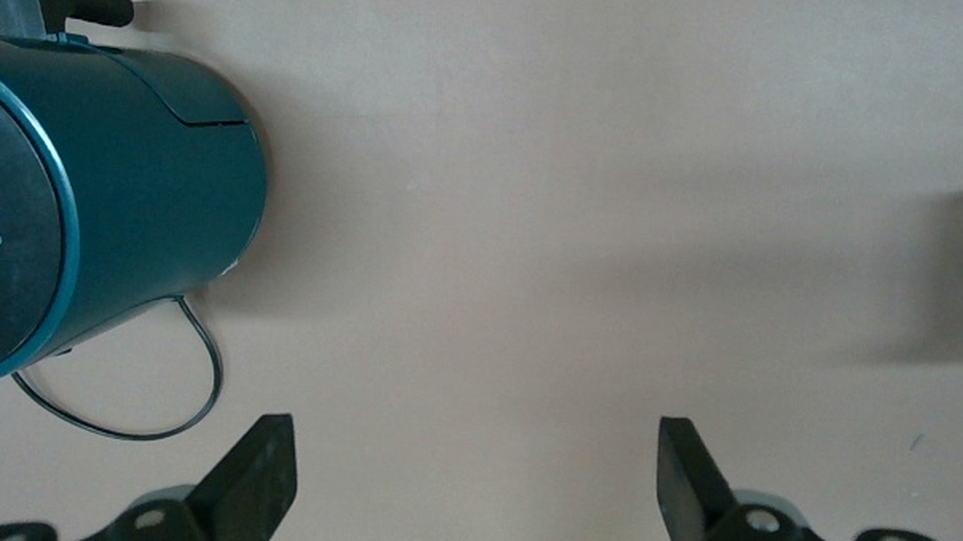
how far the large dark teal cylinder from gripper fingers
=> 35.6 cm
